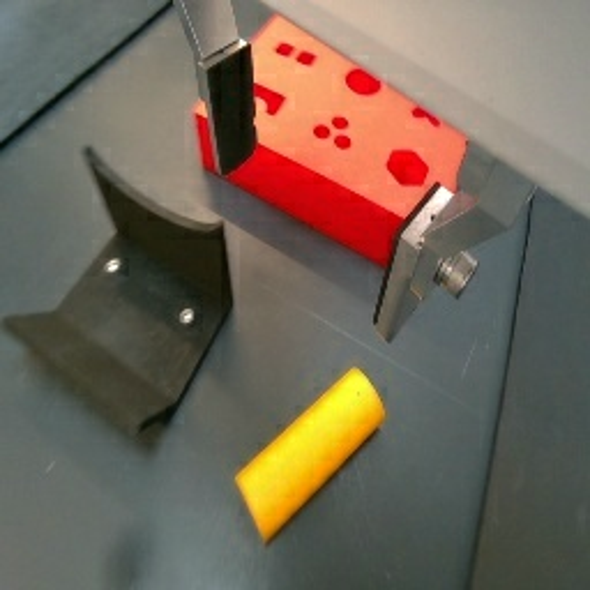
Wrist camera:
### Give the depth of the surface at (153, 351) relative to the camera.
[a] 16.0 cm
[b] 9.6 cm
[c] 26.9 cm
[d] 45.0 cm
[c] 26.9 cm

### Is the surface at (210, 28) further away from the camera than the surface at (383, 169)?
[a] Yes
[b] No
[b] No

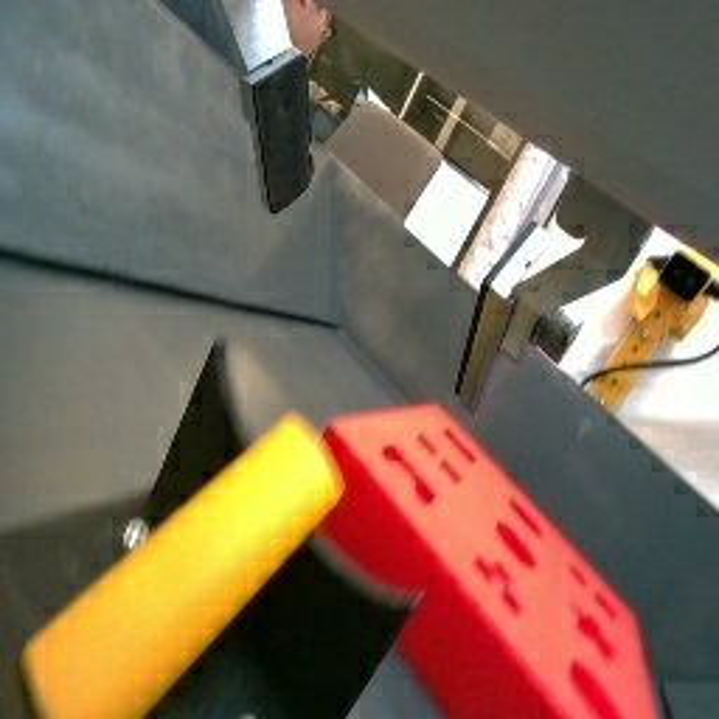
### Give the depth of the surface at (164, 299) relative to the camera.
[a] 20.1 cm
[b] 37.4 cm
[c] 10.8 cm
[b] 37.4 cm

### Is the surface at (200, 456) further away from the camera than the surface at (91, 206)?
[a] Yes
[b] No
[b] No

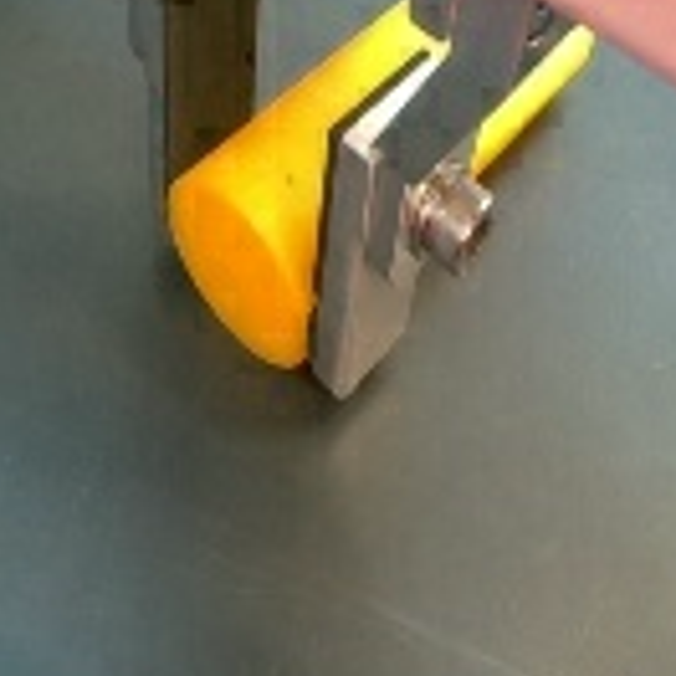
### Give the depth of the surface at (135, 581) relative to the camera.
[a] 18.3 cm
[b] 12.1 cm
[b] 12.1 cm

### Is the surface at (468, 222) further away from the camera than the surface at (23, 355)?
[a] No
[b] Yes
[a] No

